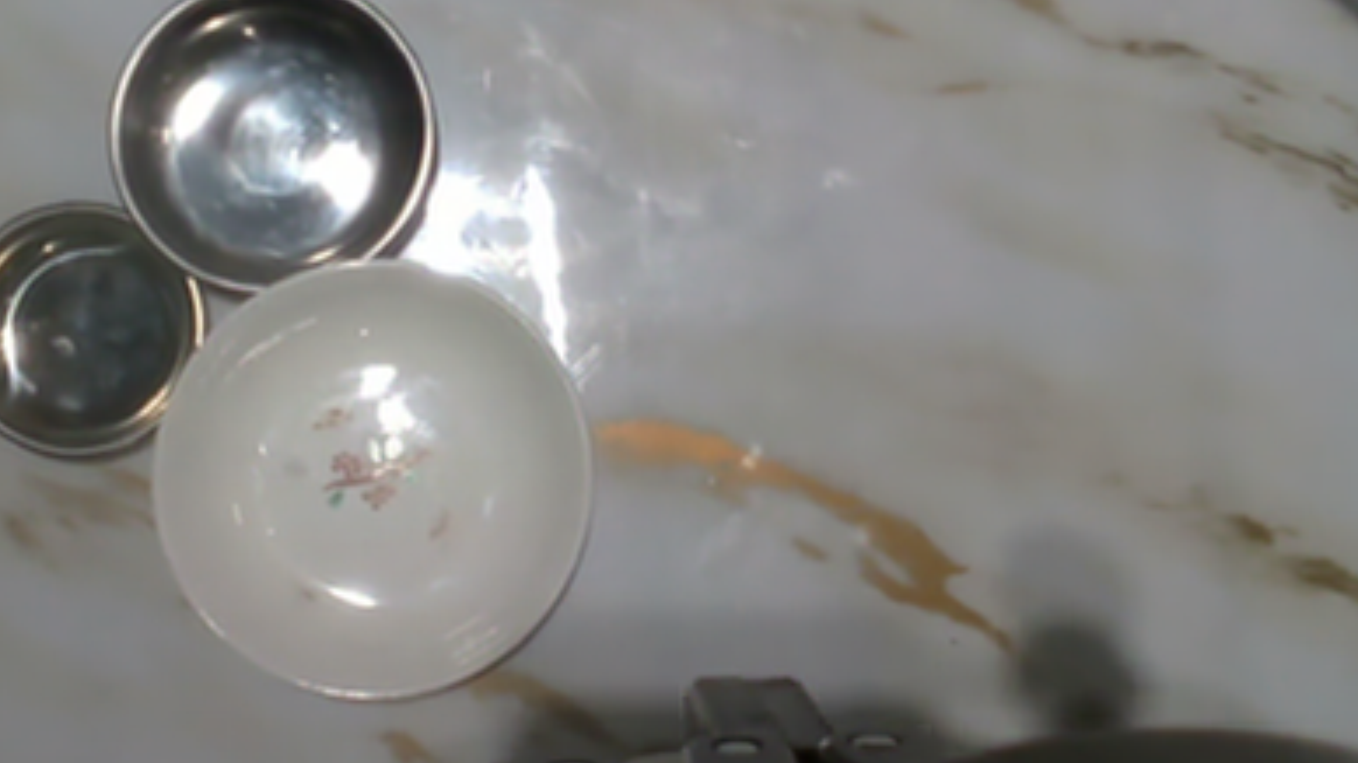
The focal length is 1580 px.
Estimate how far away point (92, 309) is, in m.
0.386
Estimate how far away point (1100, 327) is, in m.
0.384
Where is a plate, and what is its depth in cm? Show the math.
Pixel: (372, 484)
Edges: (155, 481), (589, 481)
Apparent size = 589 - 155 = 434 px
Real size: about 10.4 cm
Distance = focal length * real size / apparent size = 1580 * 10.4 / 434 = 37.9 cm
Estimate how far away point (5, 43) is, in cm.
39.6
